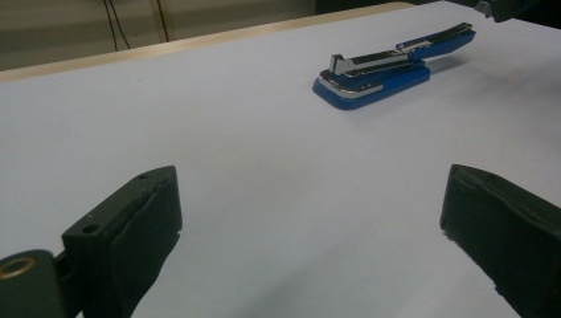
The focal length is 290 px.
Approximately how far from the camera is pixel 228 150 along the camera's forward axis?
0.23 metres

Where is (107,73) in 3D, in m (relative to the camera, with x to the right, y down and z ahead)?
(-0.193, -0.096, 0.318)

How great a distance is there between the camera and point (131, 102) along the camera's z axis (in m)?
0.28

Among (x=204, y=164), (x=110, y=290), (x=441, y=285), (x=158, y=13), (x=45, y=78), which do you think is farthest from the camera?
(x=158, y=13)

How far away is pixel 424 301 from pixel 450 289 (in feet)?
0.06

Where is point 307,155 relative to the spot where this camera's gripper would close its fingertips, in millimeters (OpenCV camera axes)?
(11, -10, 112)

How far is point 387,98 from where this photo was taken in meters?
0.29

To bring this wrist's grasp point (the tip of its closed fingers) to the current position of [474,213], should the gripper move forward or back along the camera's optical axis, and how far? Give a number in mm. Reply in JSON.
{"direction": "back", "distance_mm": 35}

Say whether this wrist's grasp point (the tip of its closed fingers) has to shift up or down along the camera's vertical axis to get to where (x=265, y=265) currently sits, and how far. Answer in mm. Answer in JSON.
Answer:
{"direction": "down", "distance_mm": 51}

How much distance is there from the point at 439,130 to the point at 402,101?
5.1 centimetres

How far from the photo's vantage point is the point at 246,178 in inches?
8.14

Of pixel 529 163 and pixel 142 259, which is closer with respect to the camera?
pixel 142 259

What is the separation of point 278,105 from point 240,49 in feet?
0.47

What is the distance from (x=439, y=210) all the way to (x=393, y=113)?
0.372 ft

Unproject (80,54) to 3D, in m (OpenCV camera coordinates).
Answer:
(-0.817, -0.425, 1.159)

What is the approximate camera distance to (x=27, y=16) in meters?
1.01

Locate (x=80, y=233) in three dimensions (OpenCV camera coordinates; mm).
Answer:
(-42, 16, 59)

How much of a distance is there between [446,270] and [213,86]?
258mm

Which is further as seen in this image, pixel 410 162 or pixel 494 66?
pixel 494 66

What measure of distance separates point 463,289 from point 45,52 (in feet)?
4.77

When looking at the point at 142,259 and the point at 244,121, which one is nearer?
the point at 142,259

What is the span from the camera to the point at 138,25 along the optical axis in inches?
49.82

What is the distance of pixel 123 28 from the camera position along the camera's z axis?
1235 millimetres

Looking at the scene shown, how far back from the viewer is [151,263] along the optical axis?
0.08 m

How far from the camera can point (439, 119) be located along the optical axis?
0.27 meters

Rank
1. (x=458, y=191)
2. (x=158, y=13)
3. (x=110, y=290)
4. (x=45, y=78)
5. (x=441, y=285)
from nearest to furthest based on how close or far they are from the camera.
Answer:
(x=110, y=290)
(x=458, y=191)
(x=441, y=285)
(x=45, y=78)
(x=158, y=13)

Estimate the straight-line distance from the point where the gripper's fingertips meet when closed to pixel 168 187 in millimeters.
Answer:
51
